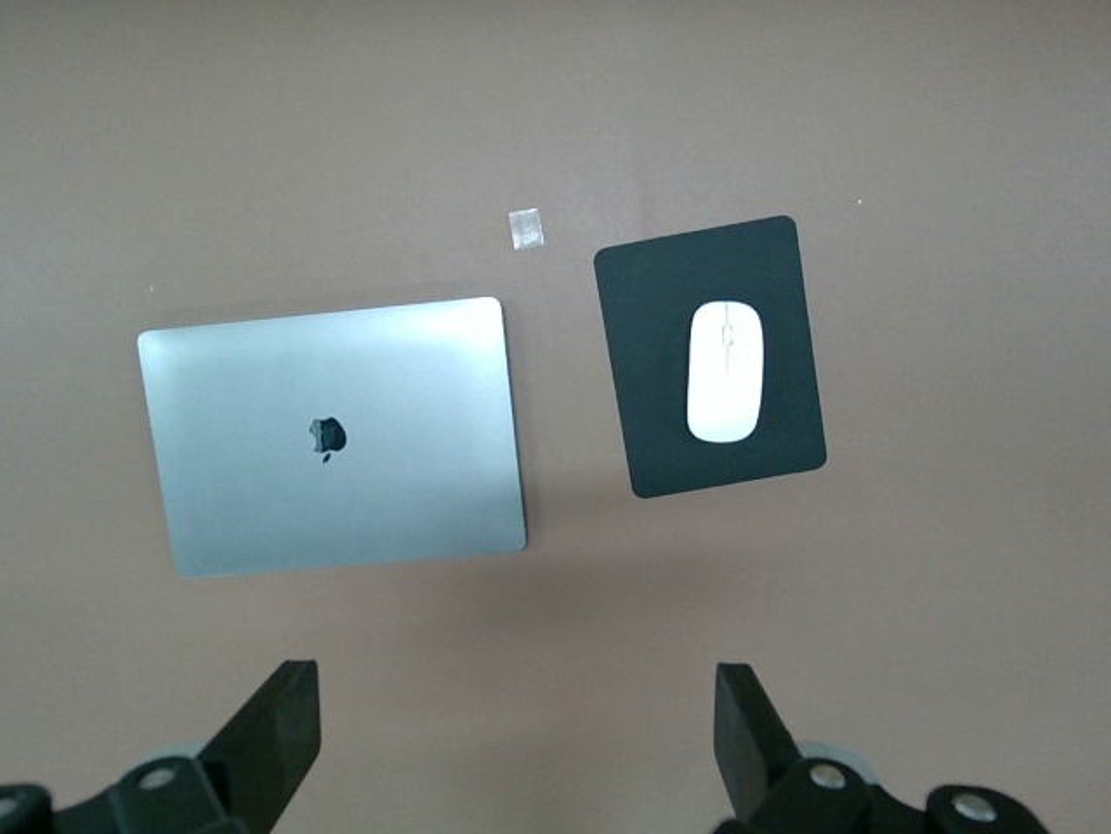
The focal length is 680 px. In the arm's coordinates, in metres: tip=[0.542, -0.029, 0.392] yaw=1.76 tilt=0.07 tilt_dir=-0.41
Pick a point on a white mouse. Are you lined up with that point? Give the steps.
White mouse: at (726, 334)
Where the gripper would land: (569, 427)
Error right in the picture ≈ 0.128 m
Error up in the picture ≈ 0.074 m
Picture right, in the arm's axes = (cos(yaw), sin(yaw)) = (cos(1.76), sin(1.76)) = (-0.188, 0.982)
Picture up, in the arm's axes = (-sin(yaw), cos(yaw)) = (-0.982, -0.188)
Move = error right × picture right + error up × picture up = 0.128 × (-0.188, 0.982) + 0.074 × (-0.982, -0.188) = (-0.097, 0.112) m
Goal = tip + move = (0.542, -0.029) + (-0.097, 0.112) = (0.445, 0.083) m
Length of the move = √((-0.097)² + 0.112²) = 0.148 m
Lined up (within 0.02 m)? 0.148 ≥ 0.02, so no
